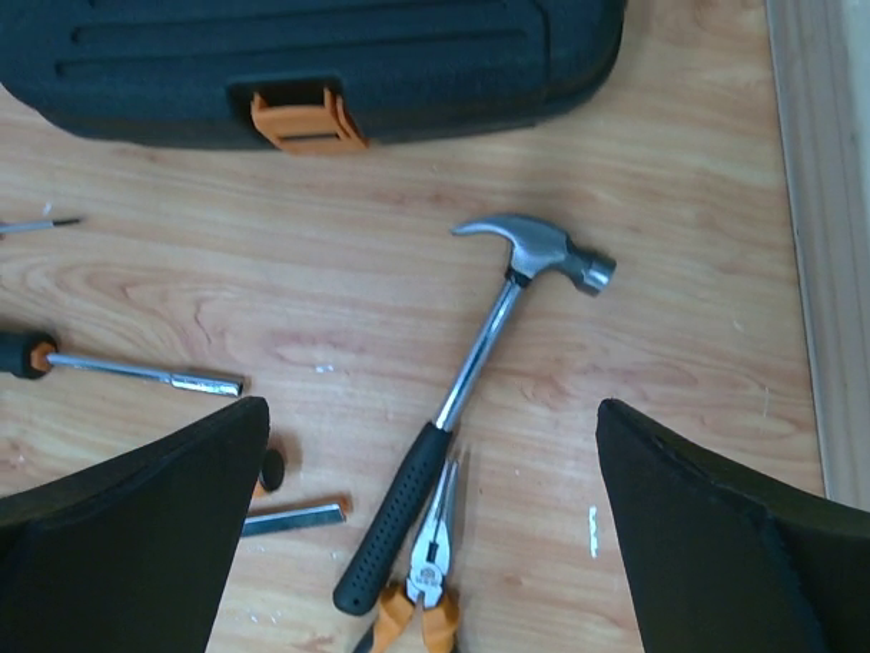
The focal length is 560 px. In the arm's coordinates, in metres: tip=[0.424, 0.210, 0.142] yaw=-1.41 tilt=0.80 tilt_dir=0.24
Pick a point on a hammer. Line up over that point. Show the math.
Hammer: pixel (541, 247)
Spot straight below the gripper: (460, 365)
Gap right in the image: about 0.037 m
Gap up in the image: about 0.054 m
Image right, in the arm's axes = (cos(yaw), sin(yaw)) = (cos(-1.41), sin(-1.41)) = (0.160, -0.987)
Image up, in the arm's axes = (-sin(yaw), cos(yaw)) = (0.987, 0.160)
Move = gap right * image right + gap up * image up = 0.037 * (0.160, -0.987) + 0.054 * (0.987, 0.160) = (0.059, -0.028) m
Goal = tip + move = (0.424, 0.210) + (0.059, -0.028) = (0.483, 0.182) m
Length of the move = sqrt(0.059^2 + (-0.028)^2) = 0.065 m
Lined up before the move (within 0.02 m)? 0.065 >= 0.02, so no
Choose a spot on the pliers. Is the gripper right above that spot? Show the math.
Pliers: pixel (424, 590)
Spot straight below the gripper: (460, 365)
Gap right in the image: about -0.017 m
Gap up in the image: about -0.111 m
Image right, in the arm's axes = (cos(yaw), sin(yaw)) = (cos(-1.41), sin(-1.41)) = (0.160, -0.987)
Image up, in the arm's axes = (-sin(yaw), cos(yaw)) = (0.987, 0.160)
Move = gap right * image right + gap up * image up = -0.017 * (0.160, -0.987) + (-0.111) * (0.987, 0.160) = (-0.112, -0.001) m
Goal = tip + move = (0.424, 0.210) + (-0.112, -0.001) = (0.312, 0.209) m
Length of the move = sqrt((-0.112)^2 + (-0.001)^2) = 0.112 m
Lined up (within 0.02 m)? 0.112 >= 0.02, so no
